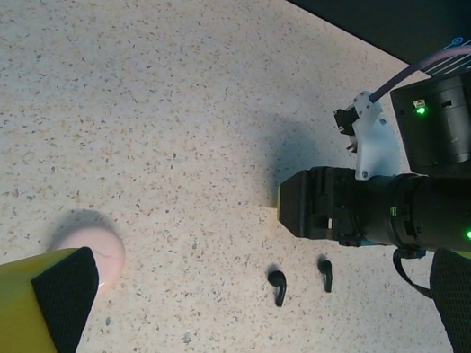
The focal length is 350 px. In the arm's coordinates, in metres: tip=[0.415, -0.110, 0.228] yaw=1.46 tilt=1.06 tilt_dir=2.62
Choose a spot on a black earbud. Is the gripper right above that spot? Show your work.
Black earbud: at (278, 279)
Where the gripper would land: (94, 290)
Error right in the picture ≈ 0.158 m
Error up in the picture ≈ 0.015 m
Picture right, in the arm's axes = (cos(yaw), sin(yaw)) = (cos(1.46), sin(1.46)) = (0.111, 0.994)
Picture up, in the arm's axes = (-sin(yaw), cos(yaw)) = (-0.994, 0.111)
Move = error right × picture right + error up × picture up = 0.158 × (0.111, 0.994) + 0.015 × (-0.994, 0.111) = (0.003, 0.159) m
Target = tip + move = (0.415, -0.110) + (0.003, 0.159) = (0.418, 0.049) m
Distance to move = √(0.003² + 0.159²) = 0.159 m
Lined up (within 0.02 m)? 0.159 ≥ 0.02, so no
